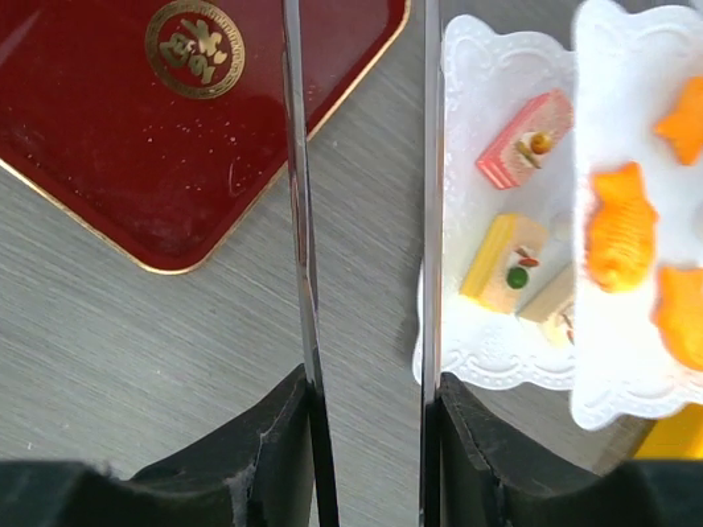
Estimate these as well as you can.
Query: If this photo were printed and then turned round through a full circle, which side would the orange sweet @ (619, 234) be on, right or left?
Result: Right
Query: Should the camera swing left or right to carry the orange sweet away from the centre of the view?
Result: Left
